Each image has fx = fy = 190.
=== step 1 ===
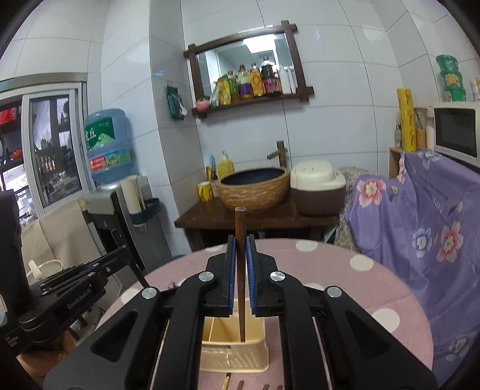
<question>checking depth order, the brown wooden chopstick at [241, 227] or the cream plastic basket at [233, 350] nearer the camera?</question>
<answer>the brown wooden chopstick</answer>
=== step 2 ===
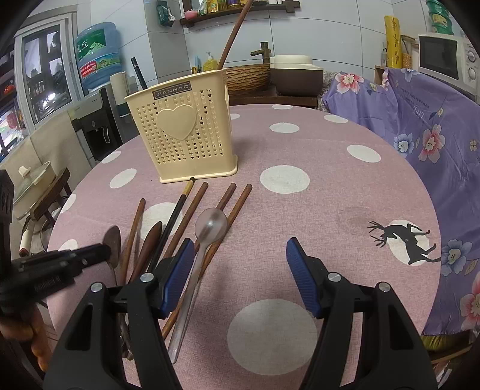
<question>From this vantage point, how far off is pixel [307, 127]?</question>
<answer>401 mm</answer>
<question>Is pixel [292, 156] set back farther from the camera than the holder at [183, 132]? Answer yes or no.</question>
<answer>yes</answer>
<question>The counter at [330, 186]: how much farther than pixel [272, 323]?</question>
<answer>116 mm</answer>
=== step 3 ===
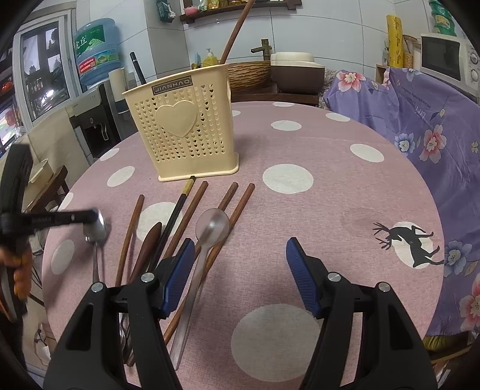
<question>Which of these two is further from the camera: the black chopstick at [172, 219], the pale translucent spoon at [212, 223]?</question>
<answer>the black chopstick</answer>
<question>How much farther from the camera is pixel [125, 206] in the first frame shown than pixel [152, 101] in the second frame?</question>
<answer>574 mm</answer>
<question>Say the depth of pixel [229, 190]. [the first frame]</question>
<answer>820 mm</answer>
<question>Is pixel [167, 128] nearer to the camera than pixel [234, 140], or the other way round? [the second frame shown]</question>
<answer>pixel [167, 128]</answer>
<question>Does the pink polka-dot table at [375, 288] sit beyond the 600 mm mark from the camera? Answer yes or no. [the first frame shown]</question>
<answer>no</answer>
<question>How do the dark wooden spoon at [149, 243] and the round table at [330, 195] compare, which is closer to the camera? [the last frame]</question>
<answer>the dark wooden spoon</answer>
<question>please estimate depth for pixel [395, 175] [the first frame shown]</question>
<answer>874 mm</answer>
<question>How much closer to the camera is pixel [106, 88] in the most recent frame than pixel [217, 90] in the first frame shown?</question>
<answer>389 mm</answer>
